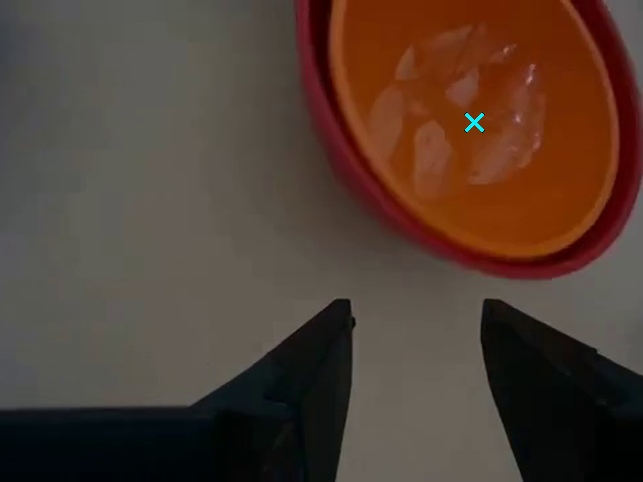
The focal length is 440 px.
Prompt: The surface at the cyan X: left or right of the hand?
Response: The answer is right.

